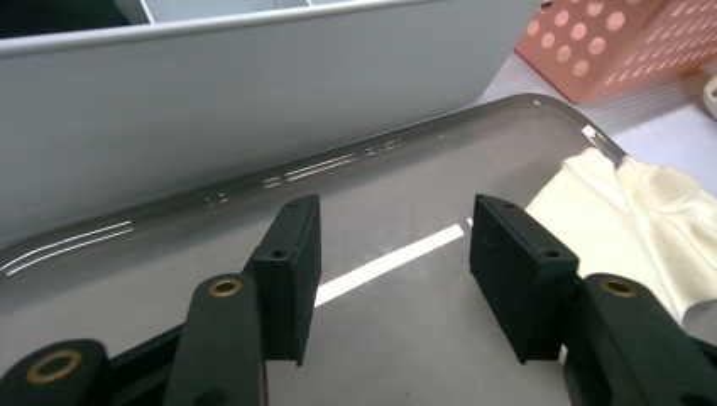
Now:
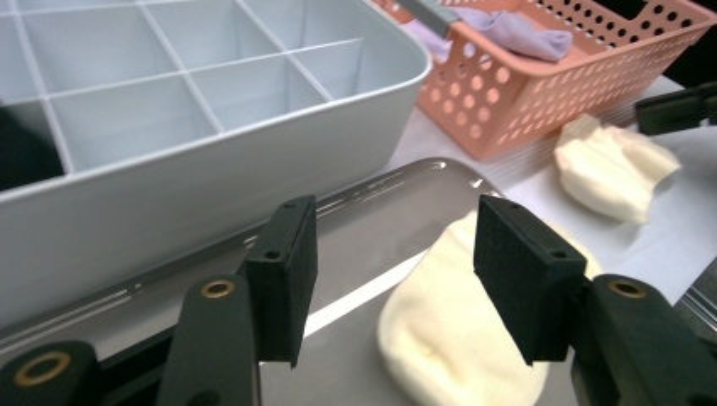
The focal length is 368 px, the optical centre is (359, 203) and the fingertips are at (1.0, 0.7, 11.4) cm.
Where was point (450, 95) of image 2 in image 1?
[554, 26]
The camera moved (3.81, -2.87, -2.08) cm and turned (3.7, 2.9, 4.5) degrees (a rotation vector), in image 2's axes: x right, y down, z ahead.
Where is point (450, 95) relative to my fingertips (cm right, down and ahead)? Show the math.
Match in image 1: (554, 26)
Lens distortion: small
Without the rotation = (554, 26) rotated by (-3.7, -2.9, -4.5) degrees = (513, 45)
Shift in x = 513 - 450 = 63 px
Pixels from centre = 513 - 359 = 154 px
Depth = (focal length * move right - pixels from centre * move ahead) / shift = (368 * 3.81 - 154 * (-2.08)) / 63 = (1402.08 - (-320.32)) / 63 = 1722.4 / 63 = 27.3 cm
Right of the camera = (x - centre x) * depth / focal length = (450 - 359) * 27.3 / 368 = 6.8 cm
Down from the camera = (y - centre y) * depth / focal length = (95 - 203) * 27.3 / 368 = -8.0 cm
Offset = (right, down, depth) - fingertips = (6.8, -8.0, 27.3) - (1.0, 0.7, 11.4) = (5.8, -8.7, 15.9) cm
If I closed now, would that point be between the fingertips? no
